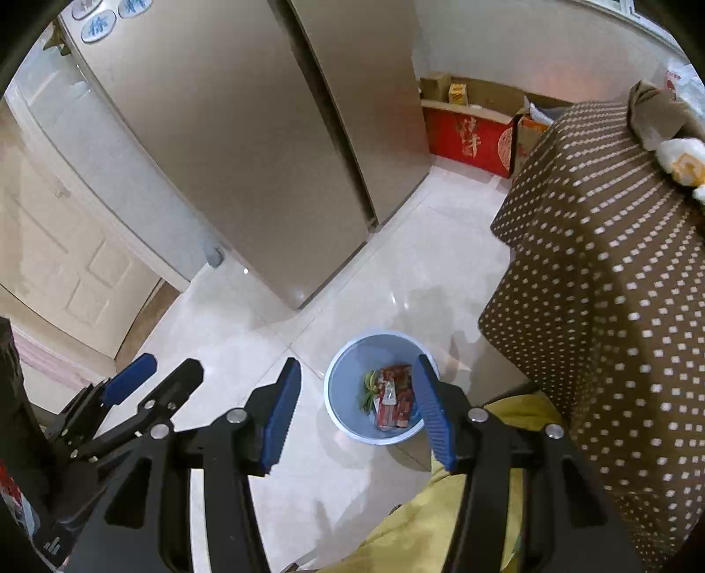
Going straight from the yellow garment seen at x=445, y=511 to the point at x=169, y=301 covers 166.0 centimeters.
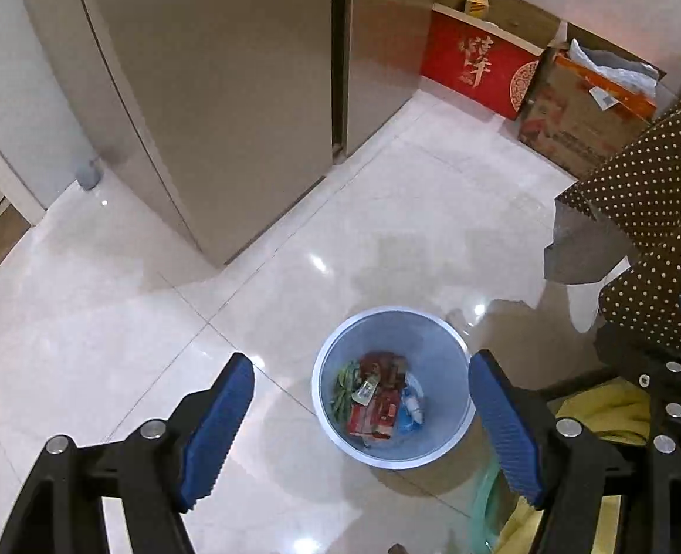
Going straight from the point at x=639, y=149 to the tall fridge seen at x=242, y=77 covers 57.9 centimeters.
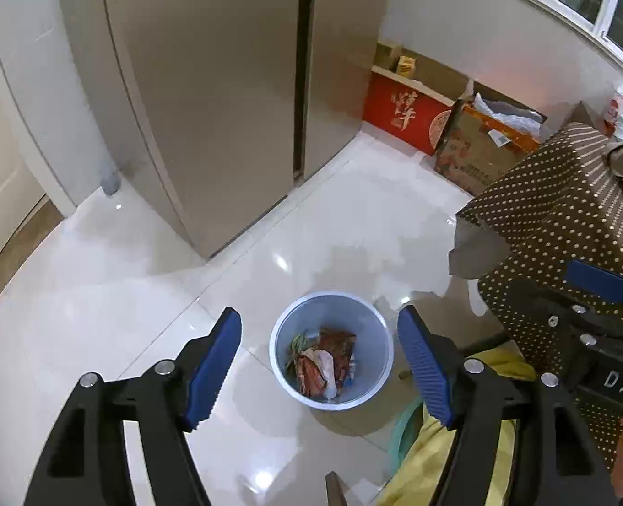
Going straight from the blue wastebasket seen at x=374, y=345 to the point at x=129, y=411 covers 58.7 centimeters.
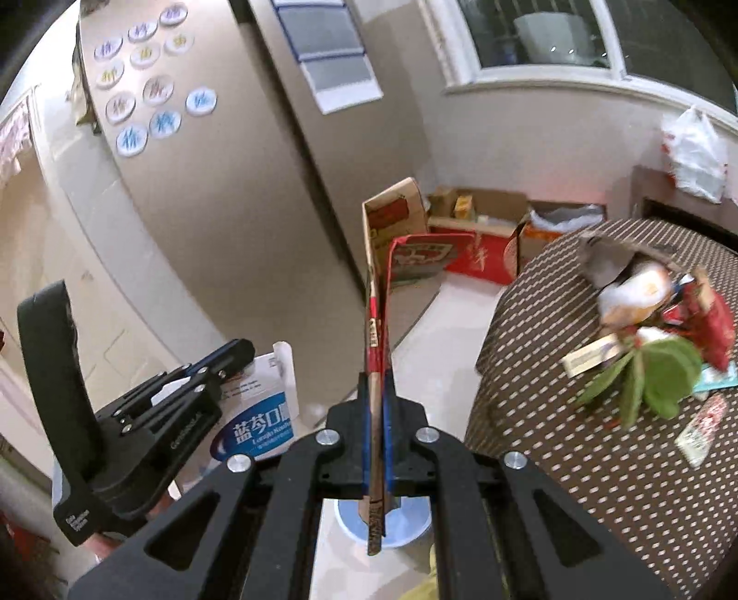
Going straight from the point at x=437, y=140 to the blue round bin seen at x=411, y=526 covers 154.4 centimeters.
